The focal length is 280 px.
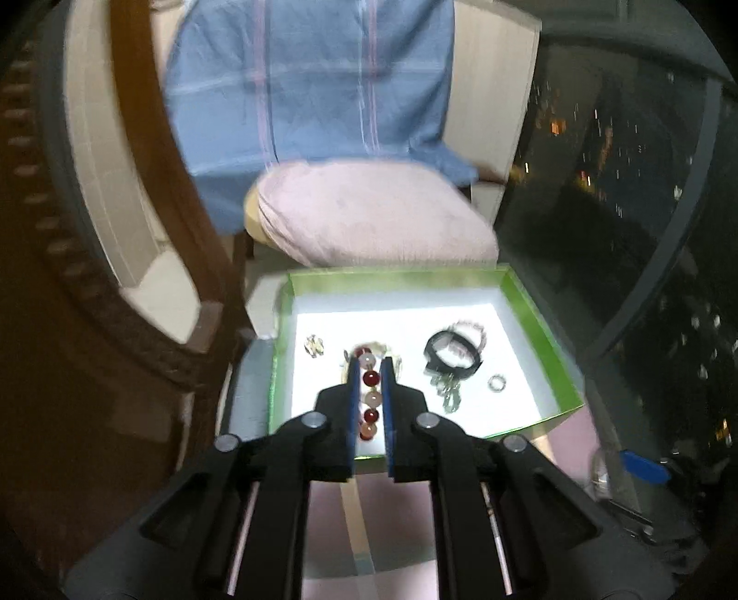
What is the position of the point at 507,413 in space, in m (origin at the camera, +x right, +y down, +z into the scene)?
(0.151, 0.131, 0.263)

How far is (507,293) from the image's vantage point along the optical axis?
0.336 m

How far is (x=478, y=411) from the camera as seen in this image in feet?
0.876

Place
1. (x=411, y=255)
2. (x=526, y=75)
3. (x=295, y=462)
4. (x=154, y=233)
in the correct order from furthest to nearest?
(x=154, y=233) > (x=526, y=75) > (x=411, y=255) > (x=295, y=462)

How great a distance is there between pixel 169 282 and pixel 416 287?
1087 mm

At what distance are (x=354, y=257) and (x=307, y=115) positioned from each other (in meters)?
0.664

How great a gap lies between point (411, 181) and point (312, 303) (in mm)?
337

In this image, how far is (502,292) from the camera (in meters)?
0.348

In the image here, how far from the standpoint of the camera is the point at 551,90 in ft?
2.271

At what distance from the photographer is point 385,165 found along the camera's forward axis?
23.00 inches

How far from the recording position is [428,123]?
2.665ft

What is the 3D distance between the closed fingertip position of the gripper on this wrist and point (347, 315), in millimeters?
225

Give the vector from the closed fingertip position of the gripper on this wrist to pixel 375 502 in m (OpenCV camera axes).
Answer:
(0.007, 0.151, 0.070)

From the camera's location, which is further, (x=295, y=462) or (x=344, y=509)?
(x=344, y=509)

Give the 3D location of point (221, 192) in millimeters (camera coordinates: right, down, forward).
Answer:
(-413, -283, 683)

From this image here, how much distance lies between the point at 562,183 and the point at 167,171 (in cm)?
110.2

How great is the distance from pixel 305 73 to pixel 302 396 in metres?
0.868

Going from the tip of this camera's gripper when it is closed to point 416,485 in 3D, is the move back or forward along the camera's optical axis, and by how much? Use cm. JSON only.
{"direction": "forward", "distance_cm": 8.2}

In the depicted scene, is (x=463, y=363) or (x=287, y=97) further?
(x=287, y=97)

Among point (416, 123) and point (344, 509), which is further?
point (416, 123)

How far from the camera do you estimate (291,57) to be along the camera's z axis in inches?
23.90

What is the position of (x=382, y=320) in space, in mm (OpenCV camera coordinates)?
(18, 33, 354)

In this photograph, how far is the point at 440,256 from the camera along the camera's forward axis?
357 millimetres

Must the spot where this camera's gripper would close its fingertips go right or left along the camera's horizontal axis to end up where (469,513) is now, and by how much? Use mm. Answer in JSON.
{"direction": "right", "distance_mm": 22}

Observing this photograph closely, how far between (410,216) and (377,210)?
50mm

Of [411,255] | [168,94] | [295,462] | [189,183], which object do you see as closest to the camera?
[295,462]

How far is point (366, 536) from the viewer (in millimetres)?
176
